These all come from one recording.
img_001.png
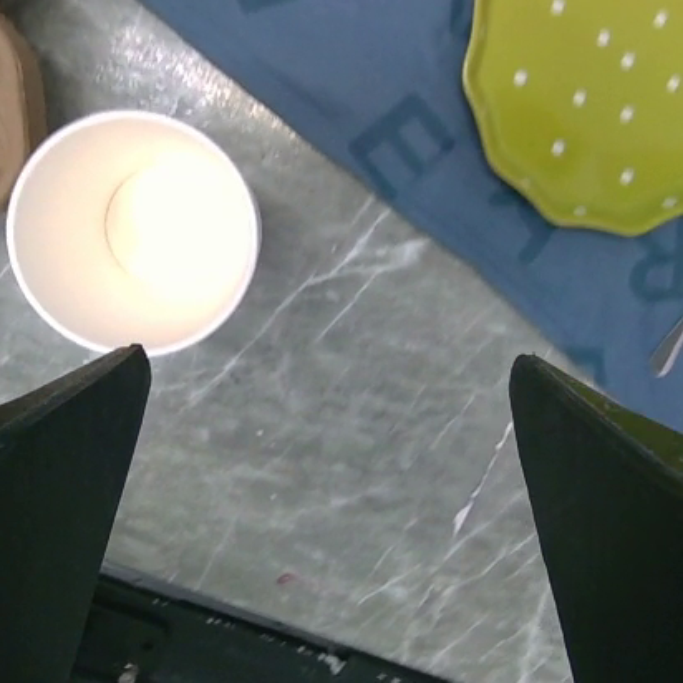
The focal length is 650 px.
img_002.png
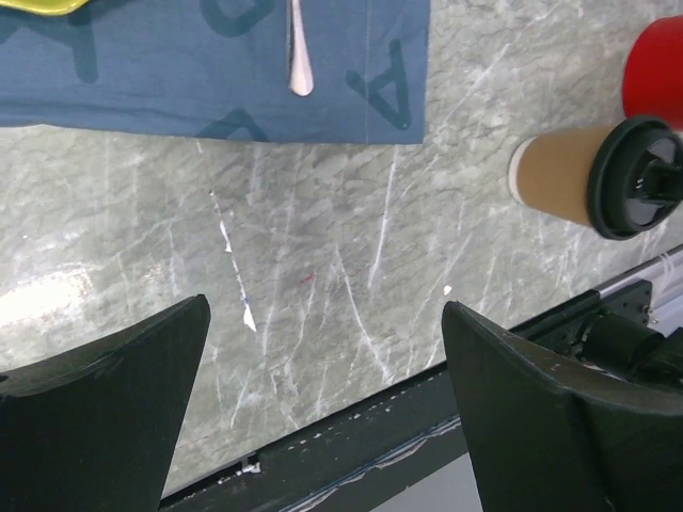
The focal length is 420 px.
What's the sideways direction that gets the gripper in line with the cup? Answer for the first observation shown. Left.
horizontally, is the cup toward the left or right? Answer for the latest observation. Right.
